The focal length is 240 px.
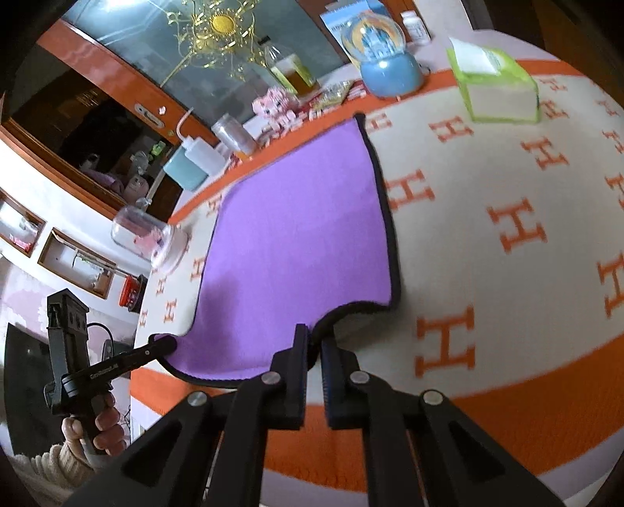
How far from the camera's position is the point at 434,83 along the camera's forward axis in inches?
10.37

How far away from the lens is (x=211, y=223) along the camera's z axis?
1.410ft

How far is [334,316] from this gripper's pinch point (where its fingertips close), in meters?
0.01

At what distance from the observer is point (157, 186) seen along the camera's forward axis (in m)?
1.30

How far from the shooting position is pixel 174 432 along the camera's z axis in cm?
5.0

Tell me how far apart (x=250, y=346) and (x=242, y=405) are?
0.615 ft

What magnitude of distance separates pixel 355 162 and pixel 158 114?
32.41 inches

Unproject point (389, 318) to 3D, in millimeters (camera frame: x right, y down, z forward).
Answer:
(60, 39, 178)

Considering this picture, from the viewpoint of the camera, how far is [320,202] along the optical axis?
271 millimetres

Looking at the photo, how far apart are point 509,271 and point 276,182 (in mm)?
323

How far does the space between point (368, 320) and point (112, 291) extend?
70.01 inches

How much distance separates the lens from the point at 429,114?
0.24 metres

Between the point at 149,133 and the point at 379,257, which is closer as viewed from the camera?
the point at 379,257

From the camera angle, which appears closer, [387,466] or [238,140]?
[387,466]

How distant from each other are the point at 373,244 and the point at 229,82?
757 millimetres

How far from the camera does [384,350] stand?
169 mm

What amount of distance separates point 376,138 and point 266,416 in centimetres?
32.0

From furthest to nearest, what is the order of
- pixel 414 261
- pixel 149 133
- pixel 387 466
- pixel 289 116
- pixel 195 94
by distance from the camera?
pixel 149 133 → pixel 195 94 → pixel 289 116 → pixel 414 261 → pixel 387 466

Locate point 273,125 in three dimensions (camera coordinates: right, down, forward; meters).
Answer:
(-0.089, -0.318, 0.459)

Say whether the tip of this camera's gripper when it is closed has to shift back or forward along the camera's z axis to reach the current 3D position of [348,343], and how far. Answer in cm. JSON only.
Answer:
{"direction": "forward", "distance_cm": 5.9}

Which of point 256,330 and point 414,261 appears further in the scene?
point 256,330

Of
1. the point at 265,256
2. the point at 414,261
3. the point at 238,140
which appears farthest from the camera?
the point at 238,140

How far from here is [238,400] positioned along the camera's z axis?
64 millimetres

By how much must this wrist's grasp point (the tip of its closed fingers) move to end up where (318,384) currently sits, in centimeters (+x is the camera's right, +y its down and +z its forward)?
(0.4, 6.1, 5.3)

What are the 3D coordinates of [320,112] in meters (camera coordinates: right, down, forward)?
(0.015, -0.308, 0.401)

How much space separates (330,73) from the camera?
50.4 centimetres

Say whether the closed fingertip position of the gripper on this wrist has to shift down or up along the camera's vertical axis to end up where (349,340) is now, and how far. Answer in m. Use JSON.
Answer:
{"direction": "down", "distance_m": 0.023}
